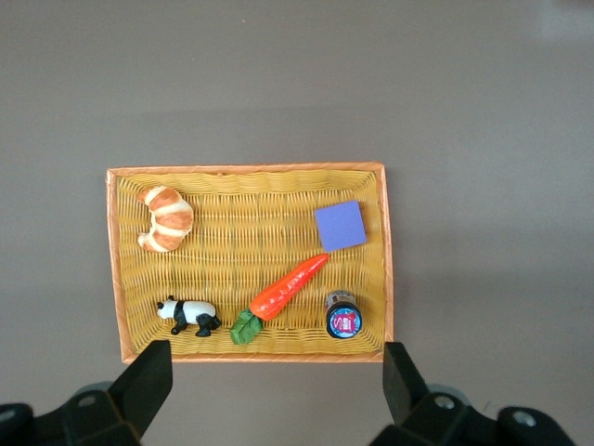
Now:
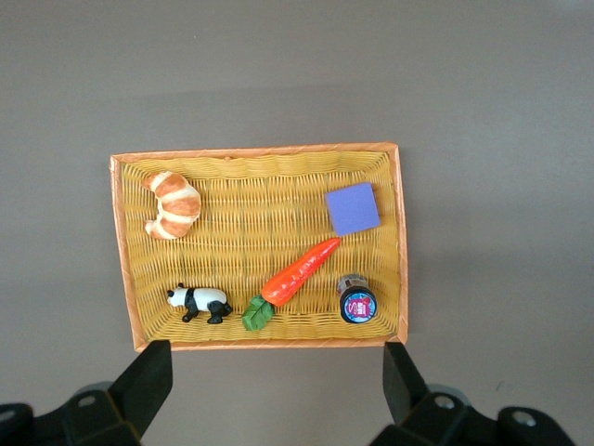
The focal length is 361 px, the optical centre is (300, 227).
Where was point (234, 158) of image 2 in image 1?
[226, 174]
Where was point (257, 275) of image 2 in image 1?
[246, 289]
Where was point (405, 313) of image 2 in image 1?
[390, 330]
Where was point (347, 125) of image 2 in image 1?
[337, 146]
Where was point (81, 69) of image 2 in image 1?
[83, 87]
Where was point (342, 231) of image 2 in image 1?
[330, 248]
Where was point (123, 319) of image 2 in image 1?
[113, 330]
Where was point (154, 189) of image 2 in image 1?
[148, 202]
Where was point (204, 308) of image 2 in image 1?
[193, 320]
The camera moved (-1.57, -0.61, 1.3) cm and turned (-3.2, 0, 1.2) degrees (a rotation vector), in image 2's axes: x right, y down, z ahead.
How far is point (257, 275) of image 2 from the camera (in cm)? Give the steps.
In image 1: (246, 289)
Lens distortion: small
Without the rotation = (246, 289) rotated by (3.2, 0, -1.2) degrees = (248, 270)
Disparity in x = 248 − 257 = -9 px, too small to triangulate
Estimated depth ≈ 56.3 cm
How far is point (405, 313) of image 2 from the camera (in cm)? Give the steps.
In image 1: (390, 330)
Lens distortion: small
Without the rotation = (390, 330) rotated by (3.2, 0, -1.2) degrees = (391, 307)
Disparity in x = 391 − 405 = -14 px
Pixels from centre = 391 − 300 = 91 px
Depth = (focal length × move right − pixels from centre × move ahead) / disparity = (361 × (-1.57) − 91 × 1.3) / (-14) = (-566.77 − 118.3) / (-14) = -685.07 / (-14) = 48.9 cm
